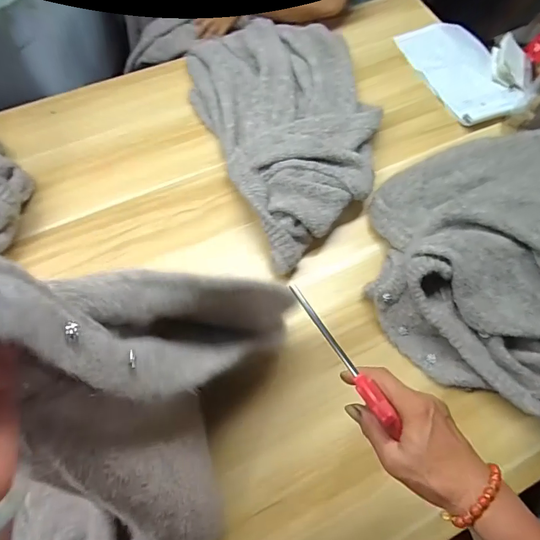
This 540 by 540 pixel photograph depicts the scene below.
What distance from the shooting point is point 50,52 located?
1.041m

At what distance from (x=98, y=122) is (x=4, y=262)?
0.653 metres

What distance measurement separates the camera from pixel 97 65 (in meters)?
1.384

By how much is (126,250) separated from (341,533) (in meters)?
0.525

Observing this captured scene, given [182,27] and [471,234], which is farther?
[182,27]

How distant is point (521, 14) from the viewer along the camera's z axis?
4.898 feet

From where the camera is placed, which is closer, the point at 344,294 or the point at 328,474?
the point at 328,474

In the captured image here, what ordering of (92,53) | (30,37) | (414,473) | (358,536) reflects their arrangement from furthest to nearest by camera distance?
(92,53) → (30,37) → (358,536) → (414,473)

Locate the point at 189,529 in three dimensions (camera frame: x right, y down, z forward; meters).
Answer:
(-0.080, 0.258, 0.392)

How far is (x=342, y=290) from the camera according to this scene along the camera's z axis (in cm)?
66.5

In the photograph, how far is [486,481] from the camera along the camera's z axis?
0.313 meters

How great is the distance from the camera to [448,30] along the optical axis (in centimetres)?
93.4

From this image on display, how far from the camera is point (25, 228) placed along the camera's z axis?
67.7cm

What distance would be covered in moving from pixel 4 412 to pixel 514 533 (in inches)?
14.18

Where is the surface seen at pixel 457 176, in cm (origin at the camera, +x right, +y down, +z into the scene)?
(33.9, -17.0, 71.0)

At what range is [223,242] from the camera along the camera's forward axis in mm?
705

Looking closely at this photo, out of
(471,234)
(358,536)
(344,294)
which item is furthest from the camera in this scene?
(344,294)

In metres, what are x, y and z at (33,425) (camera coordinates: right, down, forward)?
(-0.165, 0.109, 0.275)

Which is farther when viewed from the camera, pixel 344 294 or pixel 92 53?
pixel 92 53

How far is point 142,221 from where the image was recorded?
0.701m

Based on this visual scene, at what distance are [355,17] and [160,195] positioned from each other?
73.0 cm

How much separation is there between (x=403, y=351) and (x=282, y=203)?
304mm

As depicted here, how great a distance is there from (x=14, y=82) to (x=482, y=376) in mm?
1203
